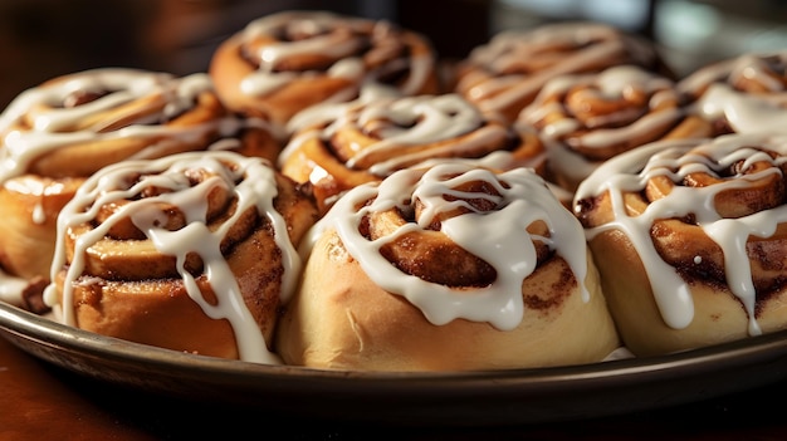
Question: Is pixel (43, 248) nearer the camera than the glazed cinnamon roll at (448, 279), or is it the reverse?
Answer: The glazed cinnamon roll at (448, 279)

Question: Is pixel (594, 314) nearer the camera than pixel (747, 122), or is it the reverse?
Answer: Pixel (594, 314)

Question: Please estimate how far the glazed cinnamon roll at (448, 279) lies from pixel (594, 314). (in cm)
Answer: 4.6 cm

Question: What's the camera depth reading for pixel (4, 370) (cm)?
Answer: 45.1 cm

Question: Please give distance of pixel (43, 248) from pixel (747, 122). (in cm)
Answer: 24.7 cm

